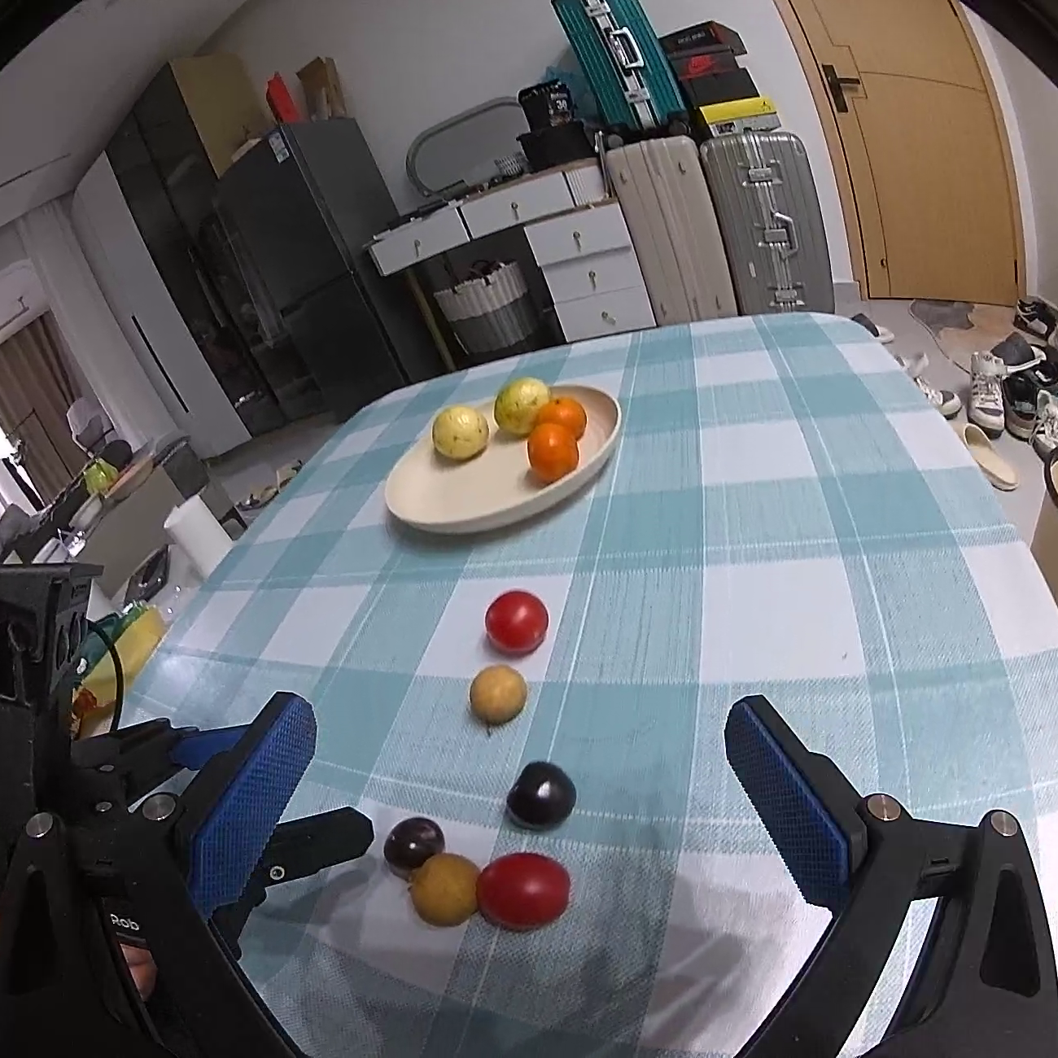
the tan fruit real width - 2.6 centimeters
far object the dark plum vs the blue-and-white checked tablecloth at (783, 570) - the blue-and-white checked tablecloth
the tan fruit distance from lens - 21.5 centimeters
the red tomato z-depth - 24.0 centimeters
